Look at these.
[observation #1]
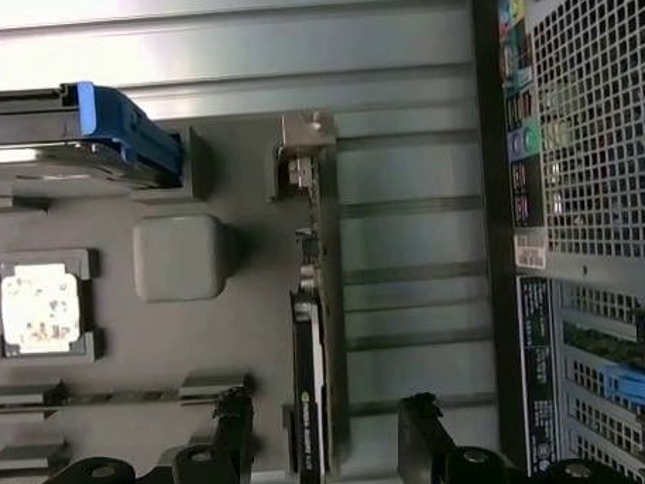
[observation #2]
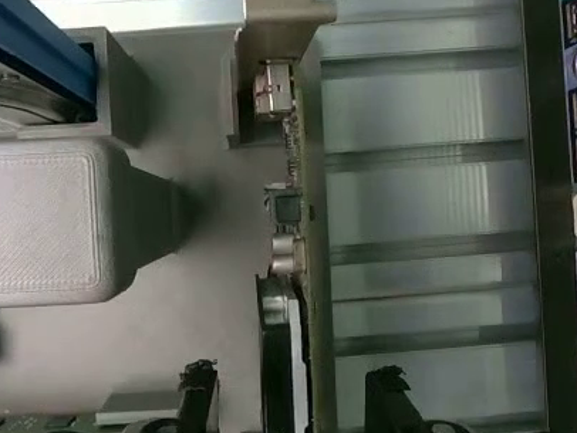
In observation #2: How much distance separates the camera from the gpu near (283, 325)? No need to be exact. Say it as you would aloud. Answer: sixteen centimetres
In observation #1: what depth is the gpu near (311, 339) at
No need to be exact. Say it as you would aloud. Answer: twenty-five centimetres
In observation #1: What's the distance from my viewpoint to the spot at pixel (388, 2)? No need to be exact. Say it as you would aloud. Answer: thirty-three centimetres
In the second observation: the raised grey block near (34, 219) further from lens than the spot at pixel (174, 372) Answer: no
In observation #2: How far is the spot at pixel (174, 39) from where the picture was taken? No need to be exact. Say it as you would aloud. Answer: twenty-three centimetres
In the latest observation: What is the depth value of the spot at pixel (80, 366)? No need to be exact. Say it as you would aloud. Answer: twenty-three centimetres
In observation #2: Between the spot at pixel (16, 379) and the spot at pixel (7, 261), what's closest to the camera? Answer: the spot at pixel (7, 261)
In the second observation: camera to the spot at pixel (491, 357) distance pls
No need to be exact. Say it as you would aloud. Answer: twenty-four centimetres
